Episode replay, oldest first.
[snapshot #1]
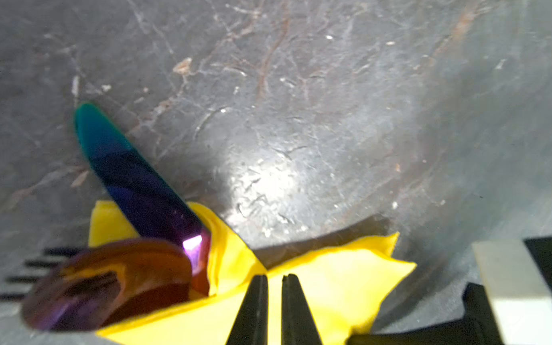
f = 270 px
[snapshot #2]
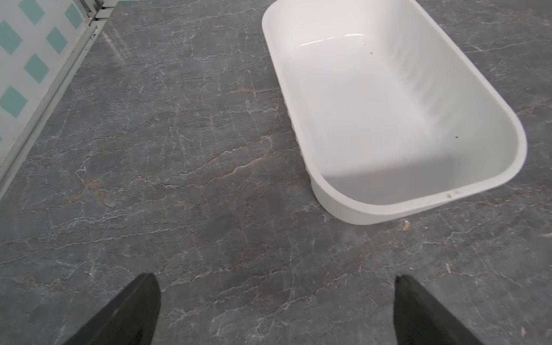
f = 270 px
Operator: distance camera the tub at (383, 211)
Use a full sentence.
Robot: The estimated depth of the tub at (383, 211) from the camera is 176 millimeters.
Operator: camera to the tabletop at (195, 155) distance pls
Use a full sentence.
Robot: The tabletop at (195, 155) has a depth from the camera of 278 millimeters.
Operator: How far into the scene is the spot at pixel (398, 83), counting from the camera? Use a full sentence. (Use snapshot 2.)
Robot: The spot at pixel (398, 83) appears at a camera distance of 299 millimeters.
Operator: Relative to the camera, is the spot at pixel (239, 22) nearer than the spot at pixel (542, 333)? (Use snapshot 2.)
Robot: Nope.
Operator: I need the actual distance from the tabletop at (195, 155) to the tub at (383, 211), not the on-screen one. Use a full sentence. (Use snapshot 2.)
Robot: The distance from the tabletop at (195, 155) to the tub at (383, 211) is 187 millimeters.
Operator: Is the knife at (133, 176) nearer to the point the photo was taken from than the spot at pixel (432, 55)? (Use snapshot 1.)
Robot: Yep.
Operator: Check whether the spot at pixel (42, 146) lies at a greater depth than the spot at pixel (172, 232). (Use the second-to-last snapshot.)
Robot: Nope.
